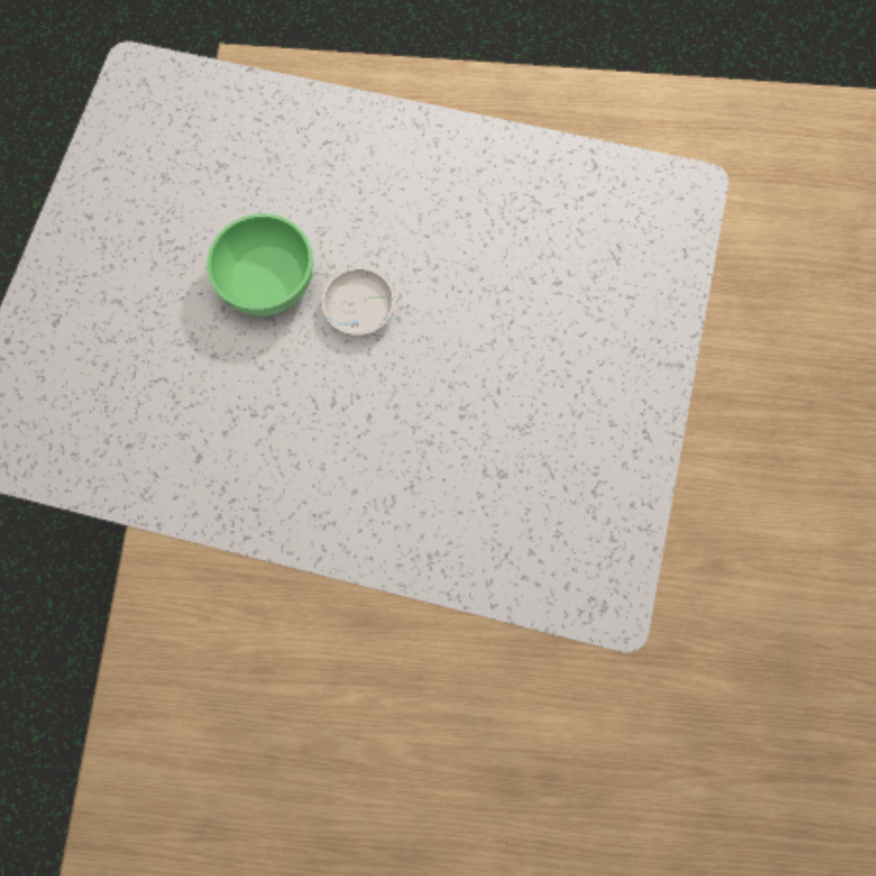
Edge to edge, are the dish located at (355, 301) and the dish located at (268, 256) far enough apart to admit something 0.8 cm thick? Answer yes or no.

yes

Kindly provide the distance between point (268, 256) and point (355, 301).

8.7 cm

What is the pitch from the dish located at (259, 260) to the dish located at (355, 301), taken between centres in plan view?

8.4 cm

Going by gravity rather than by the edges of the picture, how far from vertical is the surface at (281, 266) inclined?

90°

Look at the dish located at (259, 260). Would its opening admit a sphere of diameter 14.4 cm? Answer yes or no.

no

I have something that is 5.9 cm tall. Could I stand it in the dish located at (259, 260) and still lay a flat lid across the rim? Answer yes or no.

no

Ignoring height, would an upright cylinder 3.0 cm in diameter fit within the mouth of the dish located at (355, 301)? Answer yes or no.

yes

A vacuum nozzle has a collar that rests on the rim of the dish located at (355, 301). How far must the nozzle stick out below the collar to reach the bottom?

1.0 cm

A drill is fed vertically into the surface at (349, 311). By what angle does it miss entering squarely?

0°

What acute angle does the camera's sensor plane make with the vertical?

74°

